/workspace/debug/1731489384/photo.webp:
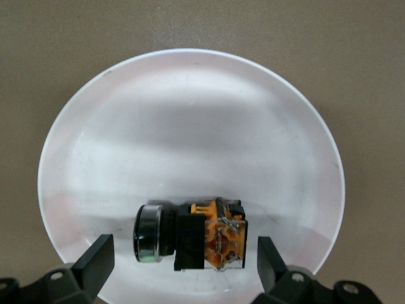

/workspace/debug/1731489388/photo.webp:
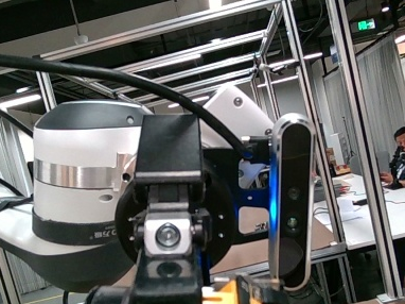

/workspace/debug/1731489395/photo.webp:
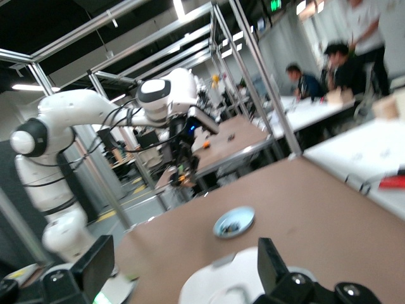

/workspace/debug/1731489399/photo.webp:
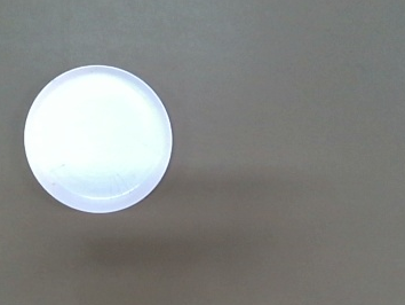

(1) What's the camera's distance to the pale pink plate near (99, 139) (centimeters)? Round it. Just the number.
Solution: 56
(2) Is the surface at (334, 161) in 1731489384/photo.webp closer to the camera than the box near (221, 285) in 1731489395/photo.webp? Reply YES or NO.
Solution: YES
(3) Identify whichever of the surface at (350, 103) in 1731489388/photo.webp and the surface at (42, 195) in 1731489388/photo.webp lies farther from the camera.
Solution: surface at (350, 103) in 1731489388/photo.webp
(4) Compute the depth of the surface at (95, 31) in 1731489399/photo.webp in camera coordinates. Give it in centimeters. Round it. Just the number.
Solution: 55
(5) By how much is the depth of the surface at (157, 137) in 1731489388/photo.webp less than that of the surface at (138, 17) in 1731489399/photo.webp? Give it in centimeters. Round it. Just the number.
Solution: 37
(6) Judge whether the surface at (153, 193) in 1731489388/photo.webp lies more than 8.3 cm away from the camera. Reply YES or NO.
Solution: YES
